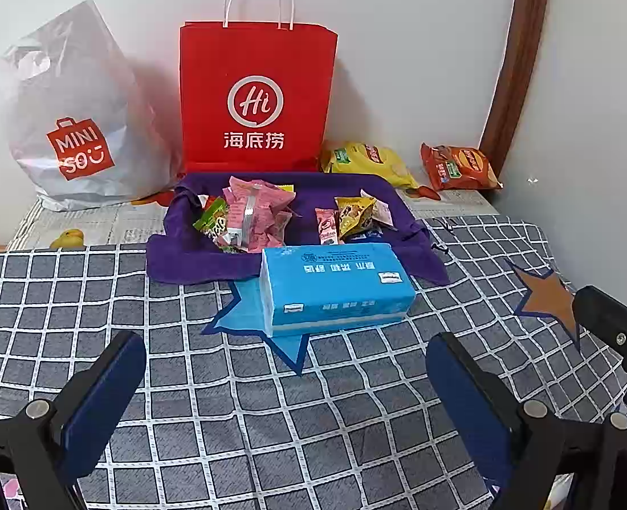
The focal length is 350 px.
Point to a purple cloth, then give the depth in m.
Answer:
(201, 256), 0.390 m

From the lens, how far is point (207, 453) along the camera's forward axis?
0.834 ft

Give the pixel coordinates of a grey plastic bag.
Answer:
(76, 125)

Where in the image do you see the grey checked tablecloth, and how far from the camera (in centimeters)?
(235, 456), 25.7 centimeters

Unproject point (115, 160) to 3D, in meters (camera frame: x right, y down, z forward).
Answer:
(-0.290, -0.137, 0.445)

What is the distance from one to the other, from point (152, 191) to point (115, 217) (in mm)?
80

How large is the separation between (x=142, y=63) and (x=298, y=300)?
47.7 cm

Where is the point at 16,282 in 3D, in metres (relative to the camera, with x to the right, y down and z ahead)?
(-0.379, 0.042, 0.331)

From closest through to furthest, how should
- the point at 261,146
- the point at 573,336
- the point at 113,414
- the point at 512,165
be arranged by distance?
the point at 113,414 < the point at 573,336 < the point at 261,146 < the point at 512,165

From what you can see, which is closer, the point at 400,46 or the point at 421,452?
the point at 421,452

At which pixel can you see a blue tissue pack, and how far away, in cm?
(335, 291), 35.4 cm

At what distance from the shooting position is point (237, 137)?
0.524 meters

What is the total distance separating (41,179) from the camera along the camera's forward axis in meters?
0.421

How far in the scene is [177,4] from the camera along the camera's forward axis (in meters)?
0.428

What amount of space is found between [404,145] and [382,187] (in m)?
0.211

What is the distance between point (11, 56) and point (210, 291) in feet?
1.372

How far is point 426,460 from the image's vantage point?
0.911 ft

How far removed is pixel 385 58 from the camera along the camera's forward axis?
59.4cm

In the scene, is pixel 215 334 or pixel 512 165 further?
pixel 512 165

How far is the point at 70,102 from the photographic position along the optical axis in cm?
35.5

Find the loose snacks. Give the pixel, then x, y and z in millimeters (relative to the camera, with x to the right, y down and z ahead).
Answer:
(258, 217), at (-62, -43, 393)

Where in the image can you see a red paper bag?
(258,97)

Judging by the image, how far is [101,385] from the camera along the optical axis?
75 mm
